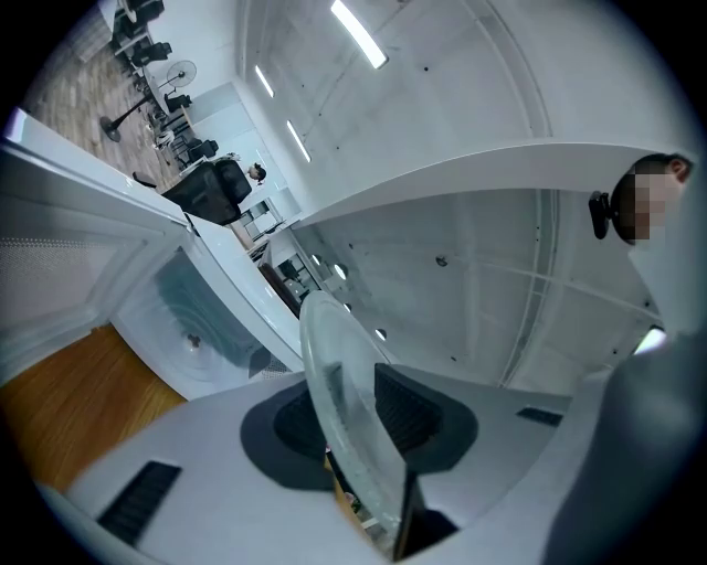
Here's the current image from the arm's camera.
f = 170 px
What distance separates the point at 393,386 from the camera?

8 centimeters

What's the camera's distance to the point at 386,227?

291 centimeters

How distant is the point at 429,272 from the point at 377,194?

175 centimeters

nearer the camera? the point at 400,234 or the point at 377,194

The point at 377,194

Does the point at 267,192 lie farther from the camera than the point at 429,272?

Yes

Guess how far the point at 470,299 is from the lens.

234 centimeters

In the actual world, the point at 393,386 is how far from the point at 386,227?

308 centimeters

